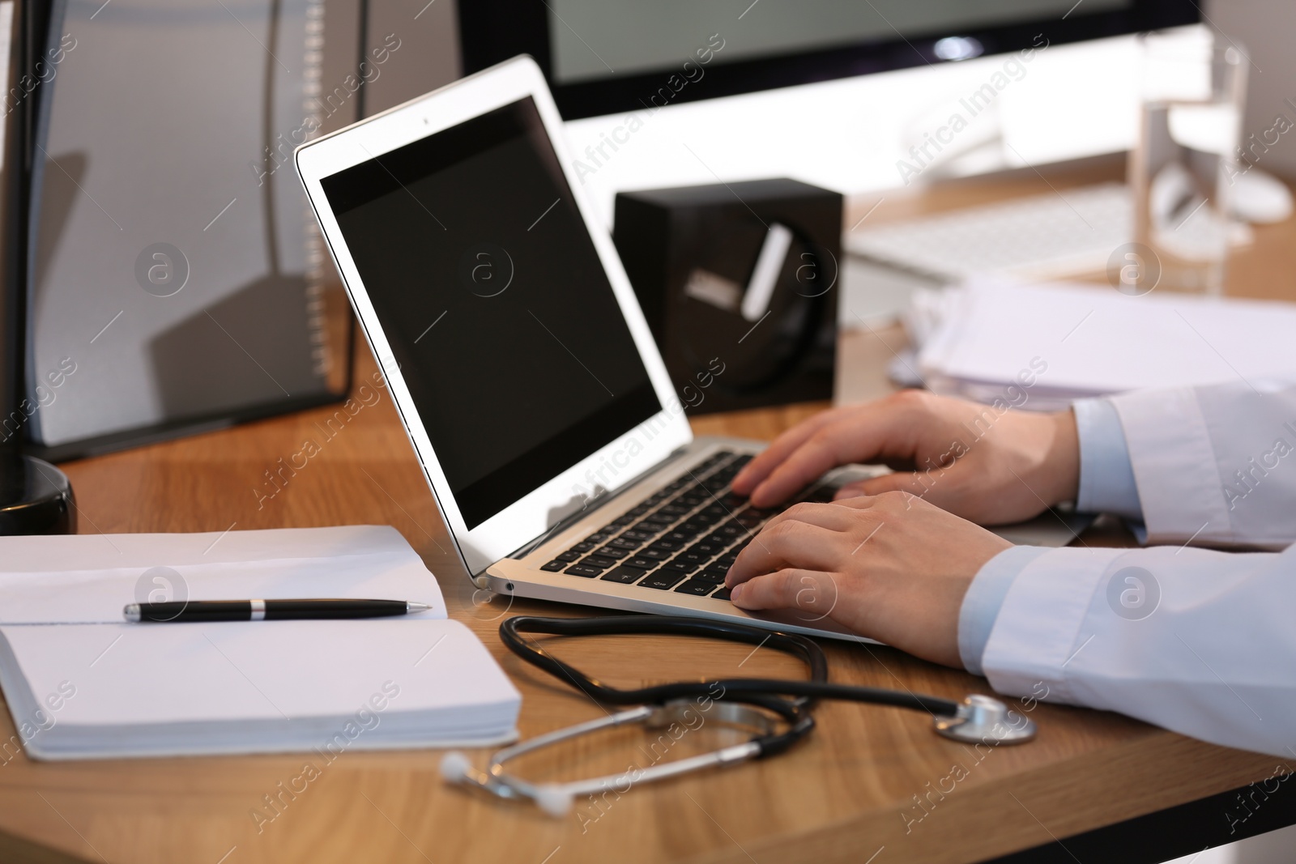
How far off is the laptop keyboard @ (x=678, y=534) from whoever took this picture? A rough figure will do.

93 cm

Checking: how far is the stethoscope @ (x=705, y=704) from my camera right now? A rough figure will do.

77 cm

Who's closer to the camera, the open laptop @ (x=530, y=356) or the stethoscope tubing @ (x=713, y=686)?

the stethoscope tubing

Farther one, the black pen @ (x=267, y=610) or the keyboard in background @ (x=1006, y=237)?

the keyboard in background

